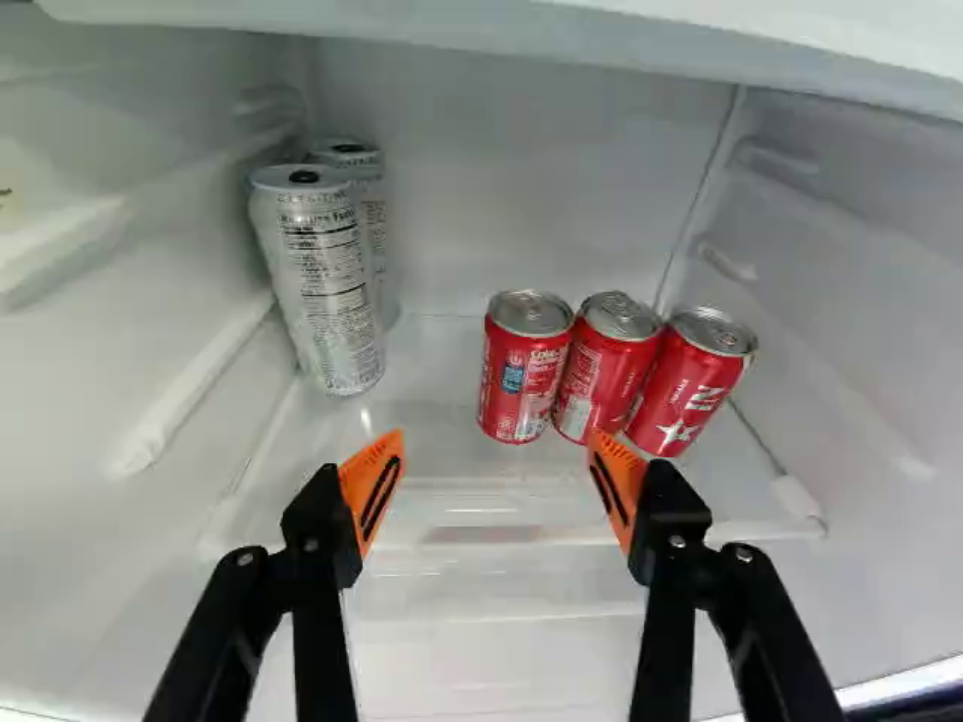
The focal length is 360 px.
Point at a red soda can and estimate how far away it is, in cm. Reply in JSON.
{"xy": [617, 330], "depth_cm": 22.1}
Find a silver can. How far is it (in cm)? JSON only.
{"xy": [303, 209], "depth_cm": 20.2}
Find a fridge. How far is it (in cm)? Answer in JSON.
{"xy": [754, 161], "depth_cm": 30.2}
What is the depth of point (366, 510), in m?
0.14
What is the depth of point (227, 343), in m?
0.21
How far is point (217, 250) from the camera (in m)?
0.20
